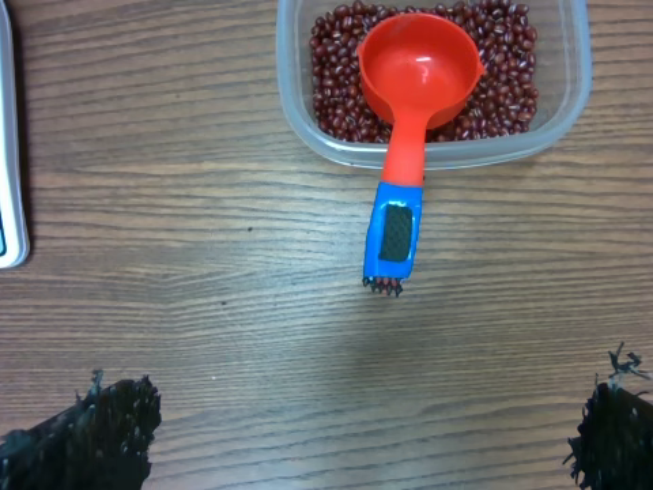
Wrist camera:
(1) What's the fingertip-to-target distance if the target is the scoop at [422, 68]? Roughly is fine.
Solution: It's 22 cm.
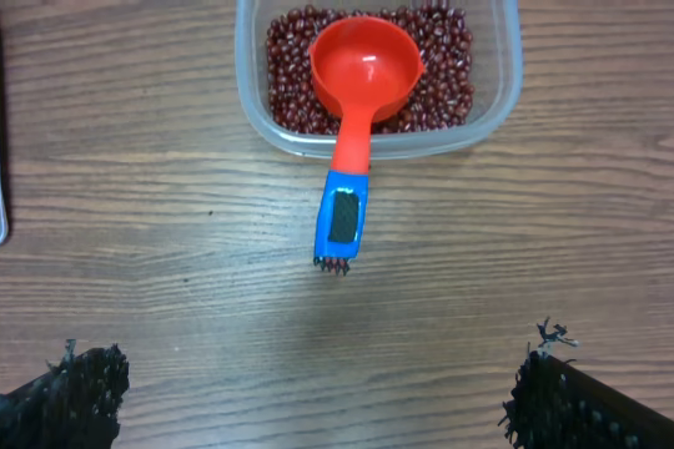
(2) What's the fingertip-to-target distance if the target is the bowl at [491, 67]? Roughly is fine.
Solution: It's 22 cm.
